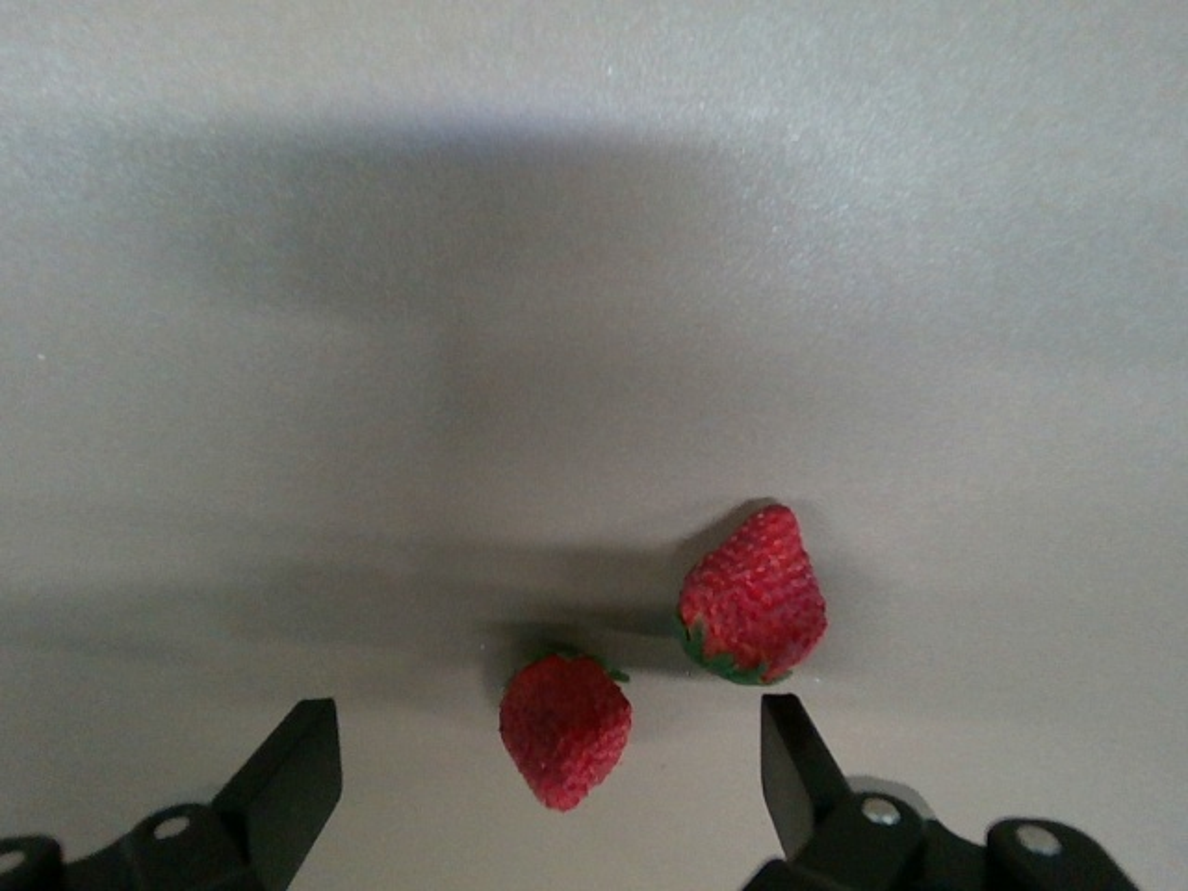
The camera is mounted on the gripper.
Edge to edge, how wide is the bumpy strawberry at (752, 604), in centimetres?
About 3 centimetres.
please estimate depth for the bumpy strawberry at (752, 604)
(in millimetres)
146 millimetres, roughly.
